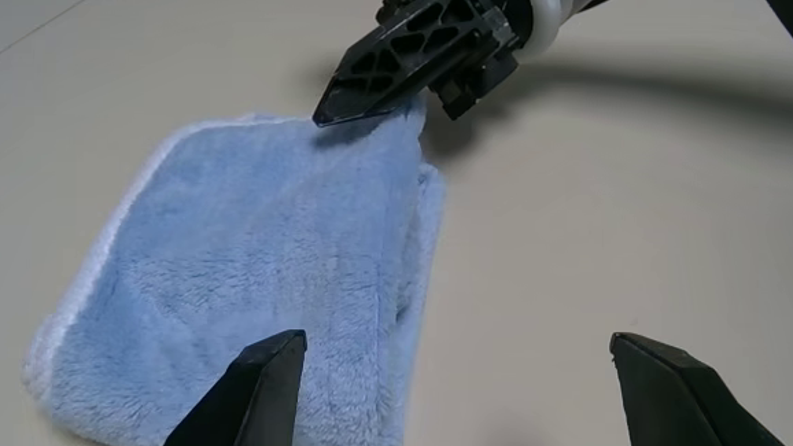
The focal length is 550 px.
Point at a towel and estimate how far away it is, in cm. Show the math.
Pixel: (262, 225)
Opposite edges: (84, 264), (425, 288)
Size in the image = sqrt((425 - 84)^2 + (288 - 264)^2) = 342 px
Actual size: about 14.4 cm
Depth = focal length * actual size / size in the image = 550 * 14.4 / 342 = 23.2 cm
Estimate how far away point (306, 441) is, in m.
0.182
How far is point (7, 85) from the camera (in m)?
0.363
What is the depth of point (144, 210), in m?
0.250
